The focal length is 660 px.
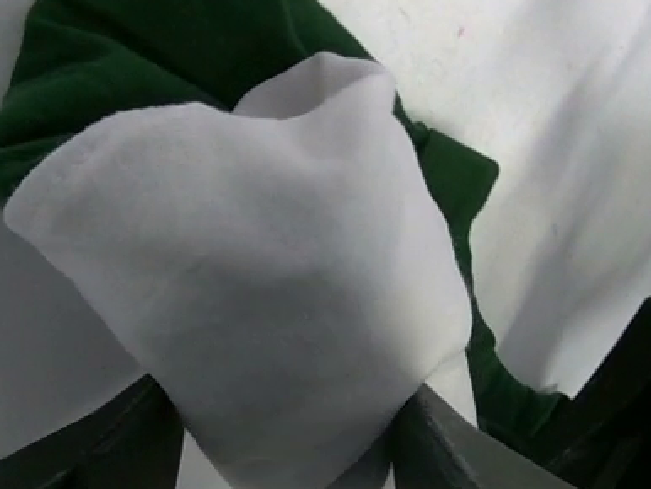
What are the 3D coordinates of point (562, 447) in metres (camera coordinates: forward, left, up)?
(0.221, -0.081, -0.069)

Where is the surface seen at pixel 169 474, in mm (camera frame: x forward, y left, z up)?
(122, 30, -44)

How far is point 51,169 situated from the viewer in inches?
3.99

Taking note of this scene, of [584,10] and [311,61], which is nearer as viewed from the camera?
[311,61]

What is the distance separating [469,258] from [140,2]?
0.134 metres

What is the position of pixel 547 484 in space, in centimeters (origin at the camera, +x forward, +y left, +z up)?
(8.3, -2.9, -3.1)

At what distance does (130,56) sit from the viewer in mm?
130

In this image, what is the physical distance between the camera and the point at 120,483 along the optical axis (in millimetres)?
92

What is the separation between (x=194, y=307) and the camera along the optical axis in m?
0.108

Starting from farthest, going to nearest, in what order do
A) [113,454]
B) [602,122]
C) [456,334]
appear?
1. [602,122]
2. [456,334]
3. [113,454]

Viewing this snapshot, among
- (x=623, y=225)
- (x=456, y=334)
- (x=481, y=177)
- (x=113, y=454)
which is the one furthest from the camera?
(x=623, y=225)

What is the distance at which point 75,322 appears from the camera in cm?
13.9

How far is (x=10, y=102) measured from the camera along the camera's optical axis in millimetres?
118

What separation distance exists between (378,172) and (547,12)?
14.7cm

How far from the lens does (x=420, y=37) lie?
0.193 m

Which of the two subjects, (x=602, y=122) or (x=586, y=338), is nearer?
(x=602, y=122)

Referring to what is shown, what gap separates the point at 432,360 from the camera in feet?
0.428

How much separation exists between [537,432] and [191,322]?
0.166m

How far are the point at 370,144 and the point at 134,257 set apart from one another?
4.6 centimetres

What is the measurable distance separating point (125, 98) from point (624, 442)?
0.194 metres

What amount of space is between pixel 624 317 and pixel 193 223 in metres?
0.304

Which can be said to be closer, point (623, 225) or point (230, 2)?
point (230, 2)

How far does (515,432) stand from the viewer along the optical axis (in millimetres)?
252
